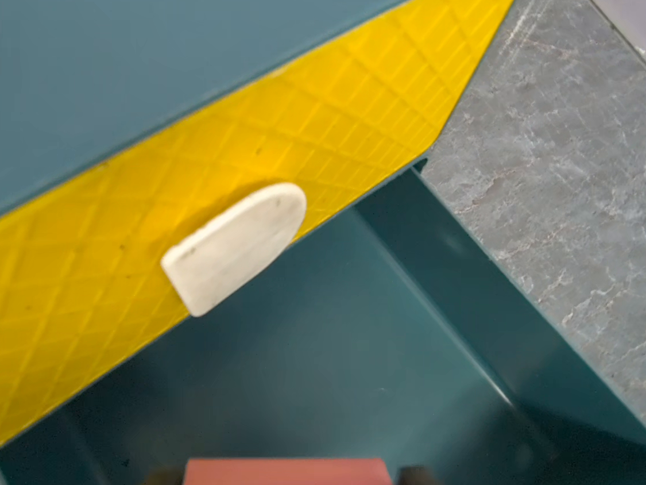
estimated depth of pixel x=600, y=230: 35 centimetres
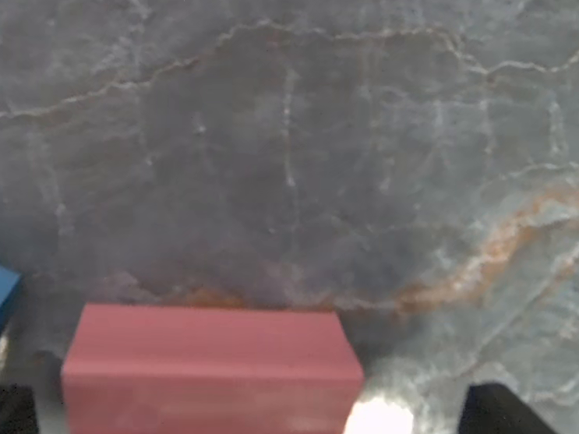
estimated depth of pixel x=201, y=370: 9 centimetres
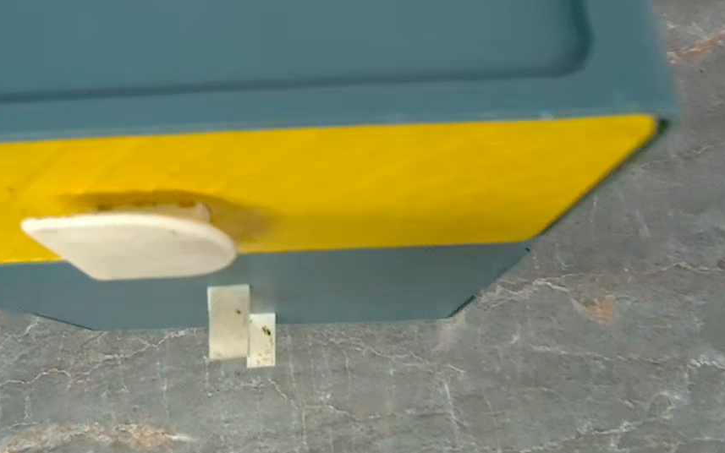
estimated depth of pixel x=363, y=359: 30 centimetres
